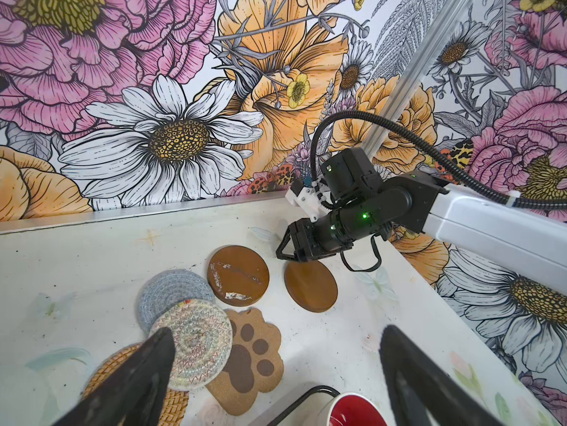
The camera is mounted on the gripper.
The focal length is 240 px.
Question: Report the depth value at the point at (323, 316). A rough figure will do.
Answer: About 44 centimeters

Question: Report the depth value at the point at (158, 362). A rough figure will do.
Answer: About 8 centimeters

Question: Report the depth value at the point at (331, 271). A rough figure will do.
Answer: About 52 centimeters

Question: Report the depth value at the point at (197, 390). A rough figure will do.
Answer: About 30 centimeters

